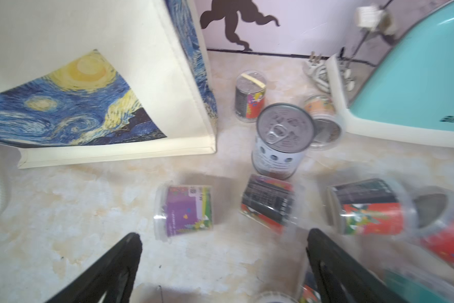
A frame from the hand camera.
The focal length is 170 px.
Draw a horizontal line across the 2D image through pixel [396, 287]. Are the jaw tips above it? yes
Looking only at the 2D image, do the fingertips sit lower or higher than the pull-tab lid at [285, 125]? lower
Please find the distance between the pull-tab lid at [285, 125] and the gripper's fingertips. 17.2 cm
